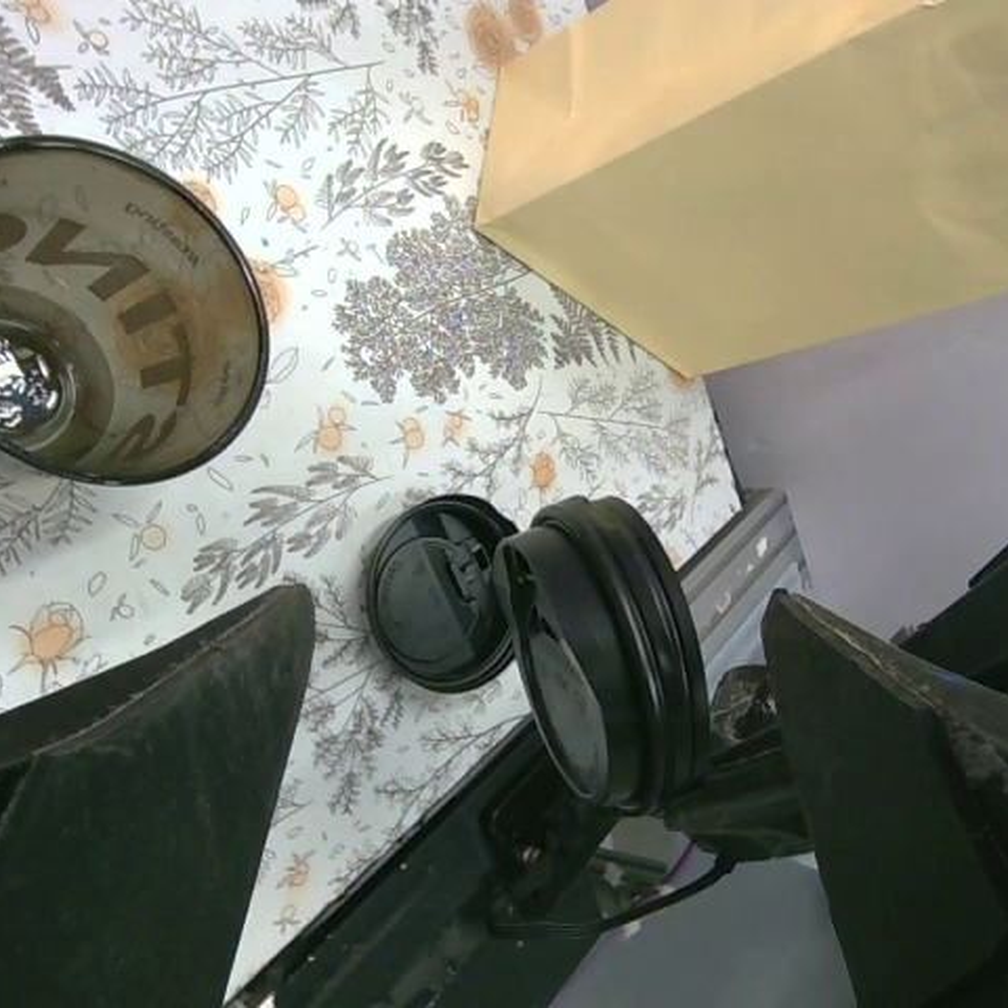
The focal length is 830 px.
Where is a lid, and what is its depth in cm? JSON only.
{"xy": [439, 620], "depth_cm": 39.2}
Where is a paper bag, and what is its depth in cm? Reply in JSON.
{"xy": [757, 179], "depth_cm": 38.3}
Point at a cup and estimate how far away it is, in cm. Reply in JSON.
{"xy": [80, 309], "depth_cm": 27.7}
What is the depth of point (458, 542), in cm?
40.5
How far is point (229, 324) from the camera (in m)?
0.245
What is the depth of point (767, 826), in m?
0.208
